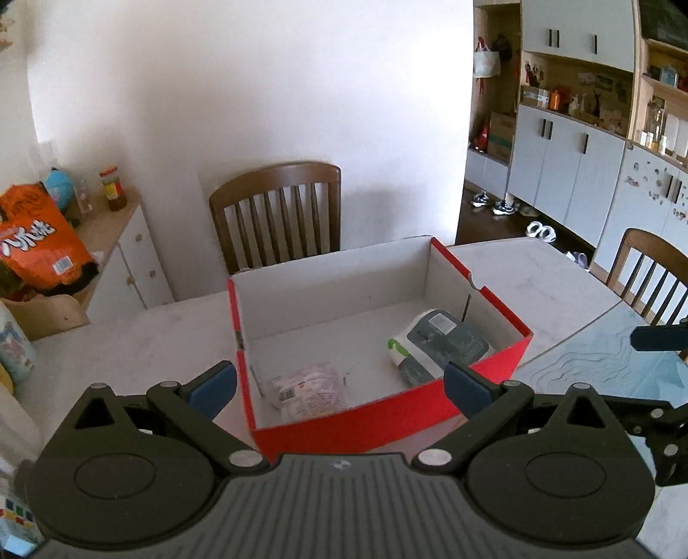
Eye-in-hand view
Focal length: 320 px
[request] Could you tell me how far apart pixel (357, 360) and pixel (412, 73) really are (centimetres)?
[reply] 105.4
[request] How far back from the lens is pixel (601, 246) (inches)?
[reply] 65.0
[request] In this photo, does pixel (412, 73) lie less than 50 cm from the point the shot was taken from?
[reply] no
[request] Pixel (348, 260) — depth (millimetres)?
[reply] 407
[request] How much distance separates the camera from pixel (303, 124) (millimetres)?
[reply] 966
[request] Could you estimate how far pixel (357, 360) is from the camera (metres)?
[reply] 0.399
